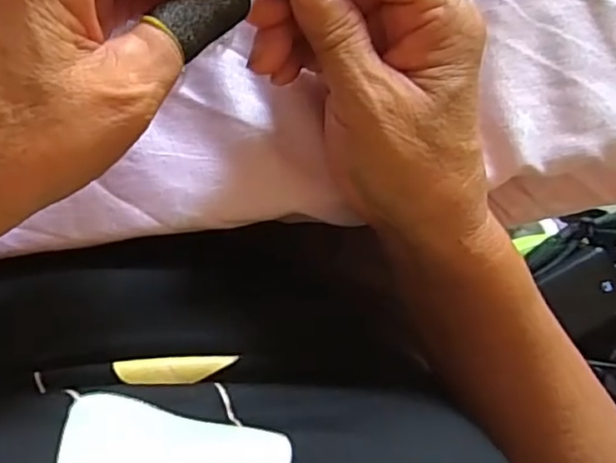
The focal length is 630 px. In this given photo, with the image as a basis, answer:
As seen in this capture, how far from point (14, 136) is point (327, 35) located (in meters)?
0.12

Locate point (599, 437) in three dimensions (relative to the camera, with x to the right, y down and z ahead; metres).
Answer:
(0.134, 0.094, 0.318)

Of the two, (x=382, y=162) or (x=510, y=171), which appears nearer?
(x=382, y=162)

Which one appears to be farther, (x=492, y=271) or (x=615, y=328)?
(x=615, y=328)

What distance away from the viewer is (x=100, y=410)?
23.2cm

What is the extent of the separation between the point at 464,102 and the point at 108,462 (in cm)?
17.8

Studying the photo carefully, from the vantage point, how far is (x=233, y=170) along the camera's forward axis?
0.29 metres

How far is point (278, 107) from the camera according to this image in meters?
0.29

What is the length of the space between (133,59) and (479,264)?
157mm

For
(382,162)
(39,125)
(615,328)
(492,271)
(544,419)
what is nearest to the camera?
(39,125)

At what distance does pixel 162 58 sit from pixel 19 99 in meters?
0.05

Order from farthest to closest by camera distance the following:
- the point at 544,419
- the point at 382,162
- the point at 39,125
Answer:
the point at 544,419 → the point at 382,162 → the point at 39,125

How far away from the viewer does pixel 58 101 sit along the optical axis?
18.1 centimetres

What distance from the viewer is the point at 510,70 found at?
0.991ft

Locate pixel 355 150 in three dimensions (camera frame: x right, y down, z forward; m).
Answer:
(0.018, -0.031, 0.240)

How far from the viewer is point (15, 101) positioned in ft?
0.58

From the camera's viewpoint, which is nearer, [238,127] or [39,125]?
[39,125]

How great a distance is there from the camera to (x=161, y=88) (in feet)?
0.66

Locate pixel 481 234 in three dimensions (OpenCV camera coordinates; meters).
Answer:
(0.068, 0.000, 0.260)

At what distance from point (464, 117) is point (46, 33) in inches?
5.88

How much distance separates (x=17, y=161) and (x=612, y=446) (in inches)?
11.50

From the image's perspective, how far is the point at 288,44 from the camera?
0.25m

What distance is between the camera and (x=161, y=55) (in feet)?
0.66
